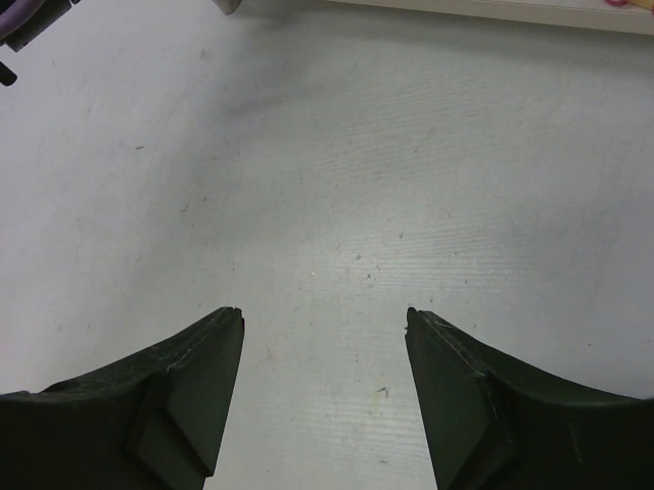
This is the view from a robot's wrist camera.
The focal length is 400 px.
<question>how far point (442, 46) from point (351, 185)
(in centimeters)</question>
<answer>13.2 cm</answer>
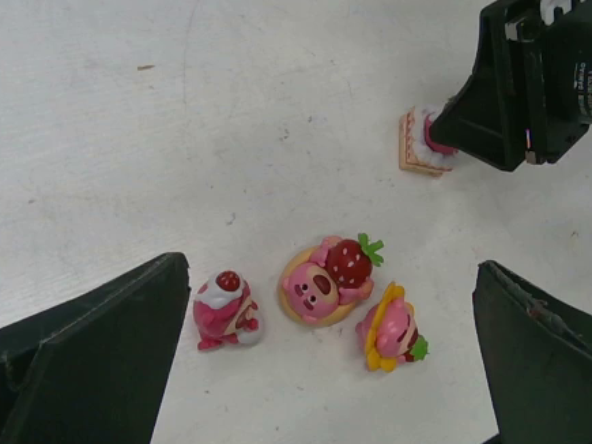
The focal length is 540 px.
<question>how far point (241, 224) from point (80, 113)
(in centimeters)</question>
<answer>13.3 cm</answer>
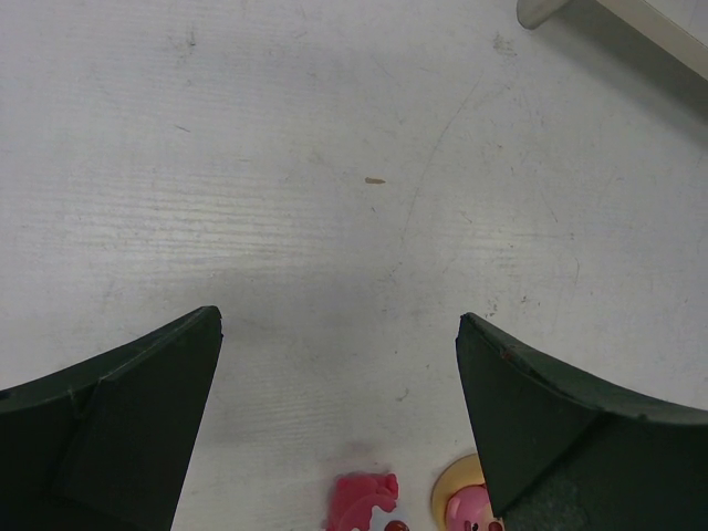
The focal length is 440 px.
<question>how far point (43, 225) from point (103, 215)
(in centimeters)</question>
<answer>2.7 cm</answer>
